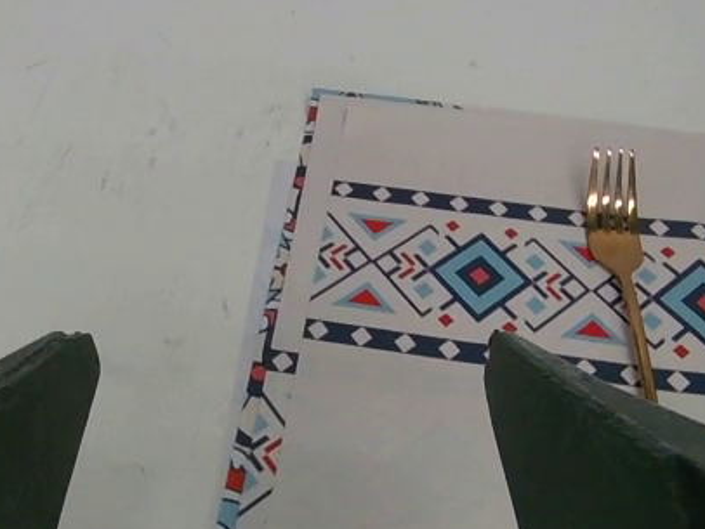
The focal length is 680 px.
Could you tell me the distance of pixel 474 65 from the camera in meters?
0.389

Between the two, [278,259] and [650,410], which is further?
[278,259]

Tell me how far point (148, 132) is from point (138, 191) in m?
0.040

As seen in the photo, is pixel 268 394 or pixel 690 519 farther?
pixel 268 394

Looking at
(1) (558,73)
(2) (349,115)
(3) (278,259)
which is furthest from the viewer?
(1) (558,73)

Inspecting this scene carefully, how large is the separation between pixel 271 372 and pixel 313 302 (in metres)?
0.037

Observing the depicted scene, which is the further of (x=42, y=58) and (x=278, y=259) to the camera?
(x=42, y=58)

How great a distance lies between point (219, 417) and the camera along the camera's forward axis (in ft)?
0.875

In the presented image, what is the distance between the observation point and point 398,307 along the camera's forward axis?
0.299 meters

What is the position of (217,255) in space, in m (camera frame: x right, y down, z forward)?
(-0.062, -0.004, 0.308)

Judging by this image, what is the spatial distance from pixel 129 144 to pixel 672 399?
0.275m

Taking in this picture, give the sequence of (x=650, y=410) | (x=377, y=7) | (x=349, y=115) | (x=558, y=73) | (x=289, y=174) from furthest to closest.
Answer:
(x=377, y=7) → (x=558, y=73) → (x=349, y=115) → (x=289, y=174) → (x=650, y=410)

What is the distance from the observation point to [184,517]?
0.245 m

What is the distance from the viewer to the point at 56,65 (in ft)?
1.226

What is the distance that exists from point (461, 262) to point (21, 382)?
0.231 m

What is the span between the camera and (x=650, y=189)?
34.4 centimetres

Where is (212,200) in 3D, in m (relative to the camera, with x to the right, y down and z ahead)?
(-0.068, -0.031, 0.326)

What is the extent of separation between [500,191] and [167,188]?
0.162m

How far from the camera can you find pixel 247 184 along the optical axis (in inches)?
13.07

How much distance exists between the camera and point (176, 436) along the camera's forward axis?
26.1 cm

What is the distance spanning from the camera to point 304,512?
24.9 centimetres

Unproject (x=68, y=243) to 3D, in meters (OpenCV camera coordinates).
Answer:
(-0.133, -0.010, 0.307)

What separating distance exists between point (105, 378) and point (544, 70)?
28.4cm
